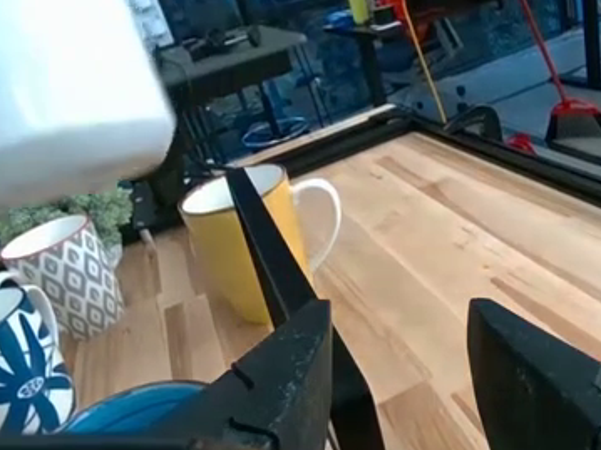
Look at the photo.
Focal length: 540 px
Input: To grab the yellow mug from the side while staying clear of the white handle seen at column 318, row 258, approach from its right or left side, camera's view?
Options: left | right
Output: left
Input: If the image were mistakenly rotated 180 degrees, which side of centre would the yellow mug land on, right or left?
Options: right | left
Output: right
